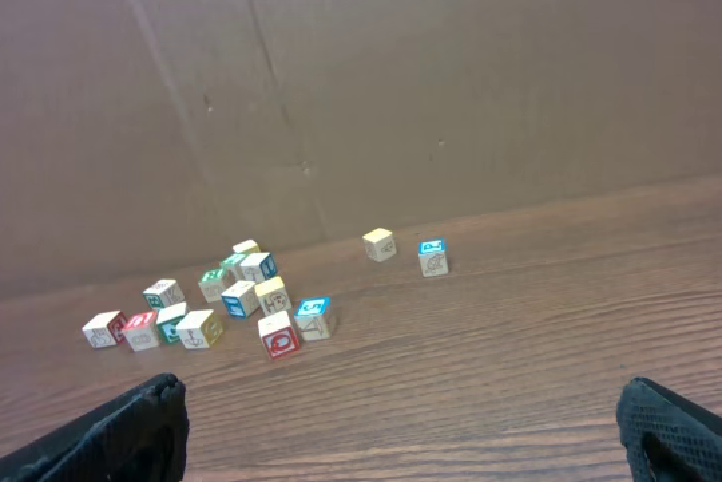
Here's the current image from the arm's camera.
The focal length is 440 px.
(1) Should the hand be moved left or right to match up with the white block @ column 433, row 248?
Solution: right
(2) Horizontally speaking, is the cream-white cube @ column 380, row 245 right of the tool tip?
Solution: no
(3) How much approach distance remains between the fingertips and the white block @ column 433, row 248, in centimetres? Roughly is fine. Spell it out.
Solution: thirty-six centimetres
